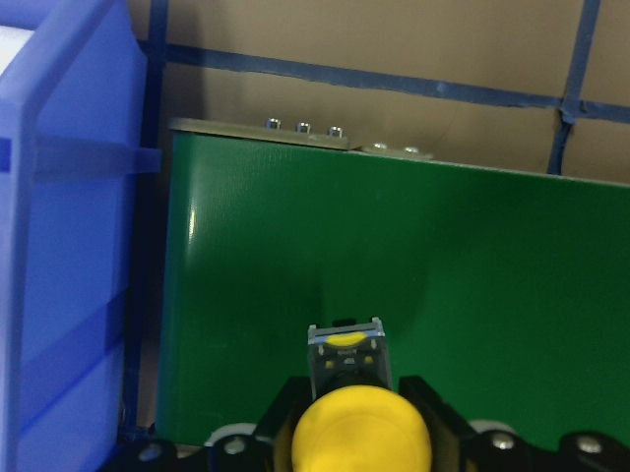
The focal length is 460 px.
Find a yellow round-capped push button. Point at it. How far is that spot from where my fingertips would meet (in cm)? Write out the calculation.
Where the fingertips would meet: pixel (353, 401), depth ≈ 16.0 cm
Yellow round-capped push button: pixel (361, 428), depth ≈ 12.2 cm
Ahead = object depth − fingertip depth = 12.2 − 16.0 = -3.8 cm
Right of the fingertips ≈ -0.1 cm
Down from the fingertips ≈ -0.6 cm
Straight-line distance = √(ahead² + right² + down²) = √((-3.8)² + (-0.1)² + (-0.6)²) = 3.8 cm
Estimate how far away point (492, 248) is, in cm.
20.9
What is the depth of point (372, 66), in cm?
26.4
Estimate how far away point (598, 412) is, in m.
0.222
